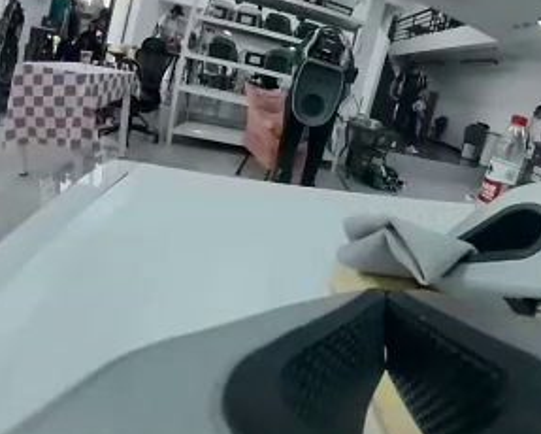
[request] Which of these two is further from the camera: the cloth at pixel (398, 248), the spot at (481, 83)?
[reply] the spot at (481, 83)
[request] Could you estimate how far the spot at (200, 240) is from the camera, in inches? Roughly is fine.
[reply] 13 in
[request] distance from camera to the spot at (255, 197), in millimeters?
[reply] 459 mm
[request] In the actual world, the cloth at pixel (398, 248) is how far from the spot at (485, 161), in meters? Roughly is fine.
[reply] 5.54 m
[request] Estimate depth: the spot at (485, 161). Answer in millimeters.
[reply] 4113 mm
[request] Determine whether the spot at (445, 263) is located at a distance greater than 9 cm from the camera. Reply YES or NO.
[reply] YES
